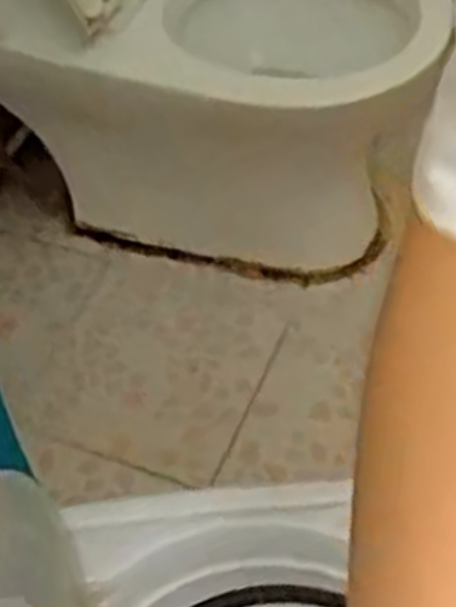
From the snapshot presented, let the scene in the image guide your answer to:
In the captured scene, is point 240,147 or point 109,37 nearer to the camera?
point 109,37

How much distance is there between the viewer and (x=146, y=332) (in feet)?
4.385

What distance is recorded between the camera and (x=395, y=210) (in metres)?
1.459

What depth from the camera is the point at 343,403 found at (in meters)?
1.311

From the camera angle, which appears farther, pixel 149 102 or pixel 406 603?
pixel 149 102

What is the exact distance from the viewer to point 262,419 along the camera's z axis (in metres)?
1.284

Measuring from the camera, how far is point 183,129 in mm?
1341

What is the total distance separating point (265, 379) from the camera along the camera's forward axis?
132.8 cm

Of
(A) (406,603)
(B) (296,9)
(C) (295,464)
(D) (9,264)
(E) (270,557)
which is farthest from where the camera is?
(D) (9,264)

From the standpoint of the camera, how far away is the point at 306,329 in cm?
138.9

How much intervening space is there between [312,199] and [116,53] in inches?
15.15

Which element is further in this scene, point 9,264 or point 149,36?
point 9,264

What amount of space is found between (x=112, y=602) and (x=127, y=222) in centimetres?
103.5

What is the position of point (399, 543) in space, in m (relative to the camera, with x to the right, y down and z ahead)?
(0.048, 0.067, 0.300)

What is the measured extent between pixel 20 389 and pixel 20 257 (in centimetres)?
33.1

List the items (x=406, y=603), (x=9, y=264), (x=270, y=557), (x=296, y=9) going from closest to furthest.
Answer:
(x=406, y=603) → (x=270, y=557) → (x=296, y=9) → (x=9, y=264)

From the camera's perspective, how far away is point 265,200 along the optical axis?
1.472 meters

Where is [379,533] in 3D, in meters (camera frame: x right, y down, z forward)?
(0.043, 0.065, 0.302)

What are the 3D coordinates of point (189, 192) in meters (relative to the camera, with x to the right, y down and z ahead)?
(-0.055, -0.158, 1.447)

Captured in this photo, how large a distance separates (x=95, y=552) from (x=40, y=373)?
27.86 inches

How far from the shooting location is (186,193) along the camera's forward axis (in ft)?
4.751

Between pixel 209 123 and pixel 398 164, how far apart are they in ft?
0.926

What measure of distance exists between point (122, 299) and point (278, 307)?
0.705 feet
